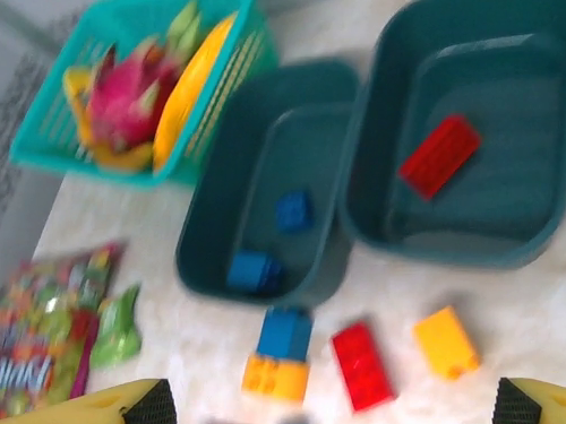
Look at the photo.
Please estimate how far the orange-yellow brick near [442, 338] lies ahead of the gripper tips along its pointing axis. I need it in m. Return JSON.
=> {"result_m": 0.181}
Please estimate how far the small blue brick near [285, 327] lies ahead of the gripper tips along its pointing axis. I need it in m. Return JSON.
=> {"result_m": 0.237}
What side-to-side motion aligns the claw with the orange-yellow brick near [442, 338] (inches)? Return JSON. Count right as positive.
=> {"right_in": 3.0}
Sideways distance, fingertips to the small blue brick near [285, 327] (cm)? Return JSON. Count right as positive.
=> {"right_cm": -4.0}
